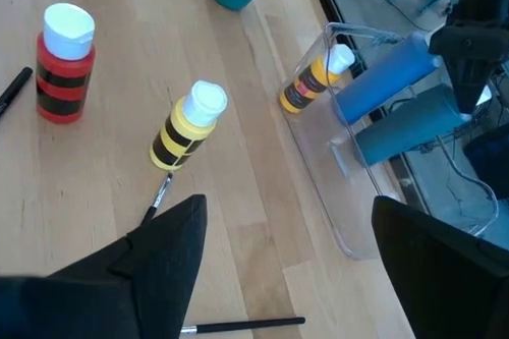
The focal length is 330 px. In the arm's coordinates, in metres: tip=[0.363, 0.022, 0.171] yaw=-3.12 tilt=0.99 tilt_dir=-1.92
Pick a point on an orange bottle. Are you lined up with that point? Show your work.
Orange bottle: pixel (309, 85)
Going straight down, the gripper lands at: (154, 287)
Error right in the image ≈ 0.125 m
Error up in the image ≈ 0.217 m
Image right, in the arm's axes = (cos(yaw), sin(yaw)) = (cos(-3.12), sin(-3.12)) = (-1.000, -0.022)
Image up, in the arm's axes = (-sin(yaw), cos(yaw)) = (0.022, -1.000)
Move = error right × image right + error up × image up = 0.125 × (-1.000, -0.022) + 0.217 × (0.022, -1.000) = (-0.120, -0.220) m
Goal = tip + move = (0.363, 0.022) + (-0.120, -0.220) = (0.243, -0.198) m
Length of the move = √((-0.120)² + (-0.220)²) = 0.251 m
Lined up (within 0.02 m)? 0.251 ≥ 0.02, so no
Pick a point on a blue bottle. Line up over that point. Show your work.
Blue bottle: pixel (385, 74)
Going straight down, the gripper lands at: (154, 287)
Error right in the image ≈ 0.214 m
Error up in the image ≈ 0.246 m
Image right, in the arm's axes = (cos(yaw), sin(yaw)) = (cos(-3.12), sin(-3.12)) = (-1.000, -0.022)
Image up, in the arm's axes = (-sin(yaw), cos(yaw)) = (0.022, -1.000)
Move = error right × image right + error up × image up = 0.214 × (-1.000, -0.022) + 0.246 × (0.022, -1.000) = (-0.209, -0.251) m
Goal = tip + move = (0.363, 0.022) + (-0.209, -0.251) = (0.154, -0.229) m
Length of the move = √((-0.209)² + (-0.251)²) = 0.327 m
Lined up before the move (within 0.02 m)? 0.327 ≥ 0.02, so no
